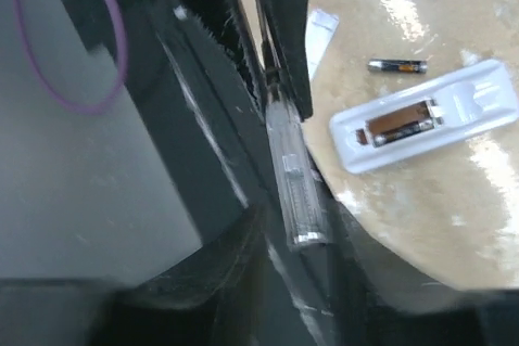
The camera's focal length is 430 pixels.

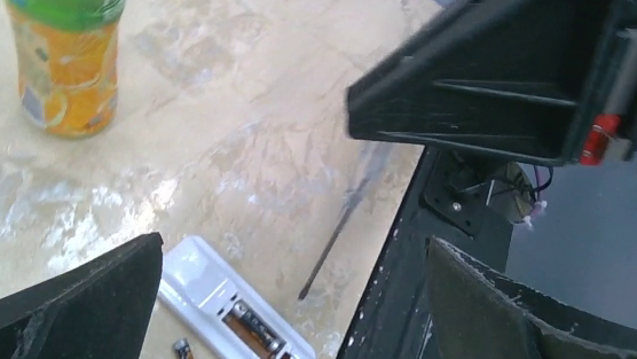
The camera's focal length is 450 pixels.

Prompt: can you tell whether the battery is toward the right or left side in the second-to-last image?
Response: right

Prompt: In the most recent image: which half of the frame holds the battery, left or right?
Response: left

